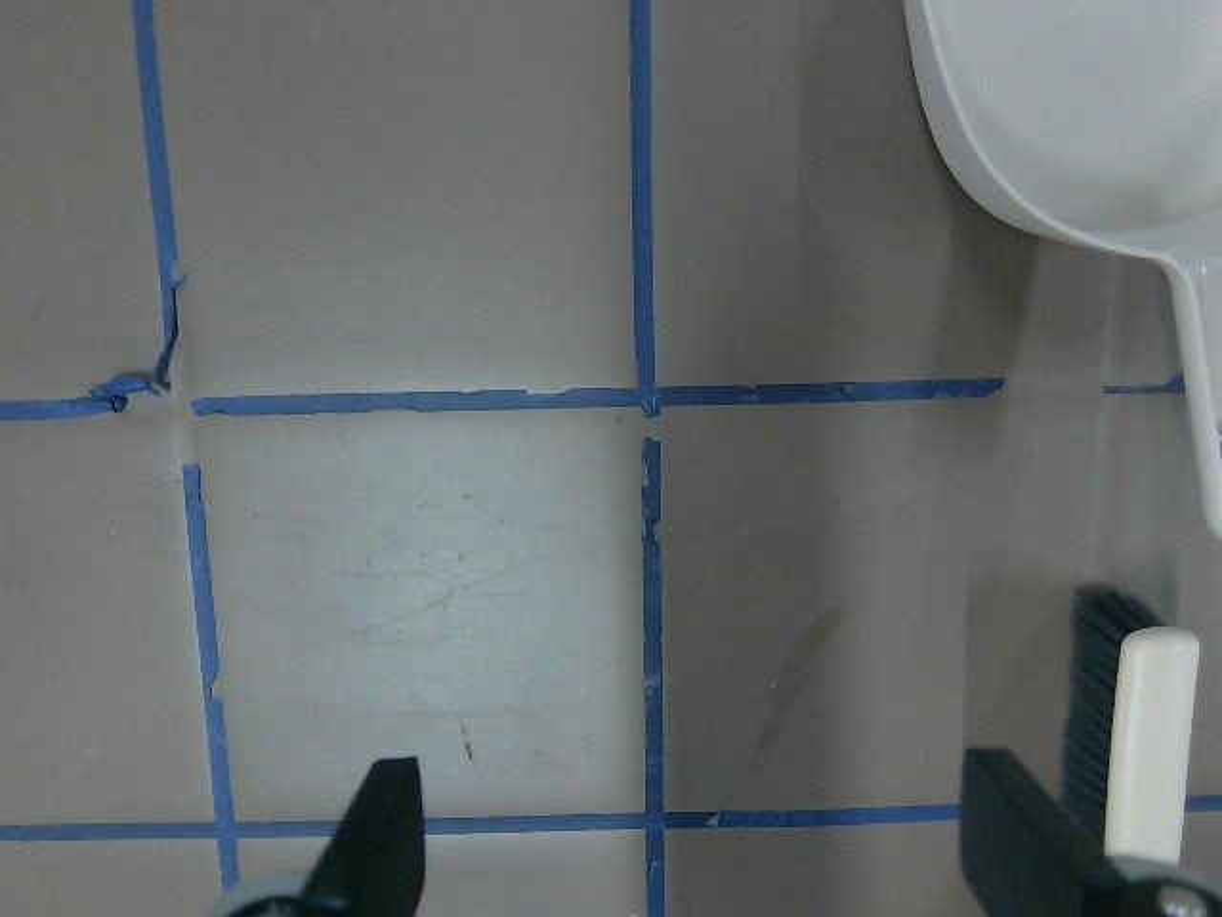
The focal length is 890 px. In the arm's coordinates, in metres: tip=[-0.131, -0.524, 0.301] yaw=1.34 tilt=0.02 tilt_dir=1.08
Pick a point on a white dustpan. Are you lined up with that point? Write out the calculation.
White dustpan: pixel (1075, 109)
Where the gripper would land: (635, 502)
Offset right in the picture ≈ 0.222 m
Offset up in the picture ≈ 0.193 m
Picture right, in the arm's axes = (cos(yaw), sin(yaw)) = (cos(1.34), sin(1.34)) = (0.229, 0.973)
Picture up, in the arm's axes = (-sin(yaw), cos(yaw)) = (-0.973, 0.229)
Move = offset right × picture right + offset up × picture up = 0.222 × (0.229, 0.973) + 0.193 × (-0.973, 0.229) = (-0.137, 0.260) m
New position = tip + move = (-0.131, -0.524) + (-0.137, 0.260) = (-0.268, -0.264) m
Length of the move = √((-0.137)² + 0.260²) = 0.294 m
Lined up (within 0.02 m)? 0.294 ≥ 0.02, so no
